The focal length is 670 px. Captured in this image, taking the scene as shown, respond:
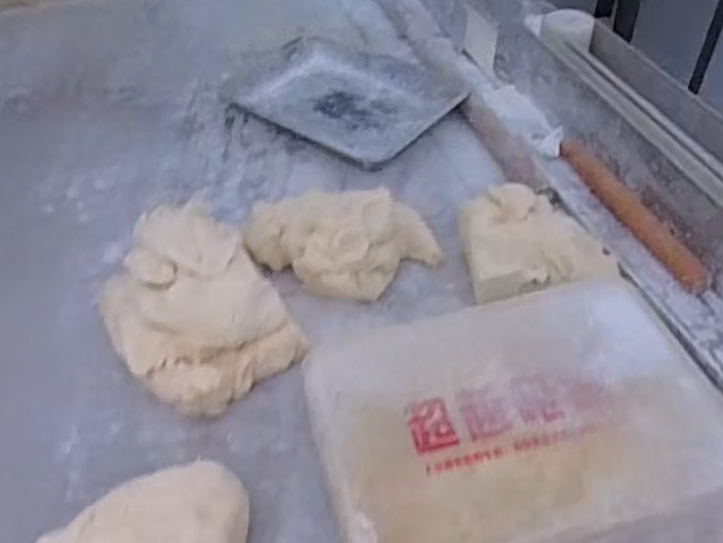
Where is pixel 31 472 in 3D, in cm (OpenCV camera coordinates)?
(-32.6, 19.8, 66.2)

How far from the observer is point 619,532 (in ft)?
1.688

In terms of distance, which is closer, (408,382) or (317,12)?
(408,382)

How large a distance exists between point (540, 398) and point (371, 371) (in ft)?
0.501

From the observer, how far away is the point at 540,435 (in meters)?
0.556

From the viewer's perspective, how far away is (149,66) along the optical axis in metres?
1.231

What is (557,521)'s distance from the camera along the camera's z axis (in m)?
0.509

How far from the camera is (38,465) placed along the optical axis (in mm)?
668

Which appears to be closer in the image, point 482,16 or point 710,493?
point 710,493

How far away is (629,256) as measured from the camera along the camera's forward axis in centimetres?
83.1

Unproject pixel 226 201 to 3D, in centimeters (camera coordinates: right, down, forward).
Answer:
(-19.3, -10.1, 96.0)

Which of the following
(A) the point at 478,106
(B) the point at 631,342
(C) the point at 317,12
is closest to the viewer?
(B) the point at 631,342

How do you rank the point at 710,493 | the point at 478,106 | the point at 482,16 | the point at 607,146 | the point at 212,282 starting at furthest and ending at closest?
the point at 482,16, the point at 478,106, the point at 607,146, the point at 212,282, the point at 710,493

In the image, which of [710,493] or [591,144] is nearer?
[710,493]

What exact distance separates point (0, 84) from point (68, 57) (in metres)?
0.134

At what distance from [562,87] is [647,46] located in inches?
32.07

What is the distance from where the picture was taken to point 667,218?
0.836 m

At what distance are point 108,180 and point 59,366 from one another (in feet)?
1.154

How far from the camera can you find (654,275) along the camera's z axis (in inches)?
32.06

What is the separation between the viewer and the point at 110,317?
2.427 feet

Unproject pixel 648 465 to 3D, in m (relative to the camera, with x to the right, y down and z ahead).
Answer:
(0.230, 0.155, 0.537)

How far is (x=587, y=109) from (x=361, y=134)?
33.5 cm

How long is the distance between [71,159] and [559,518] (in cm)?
88.2
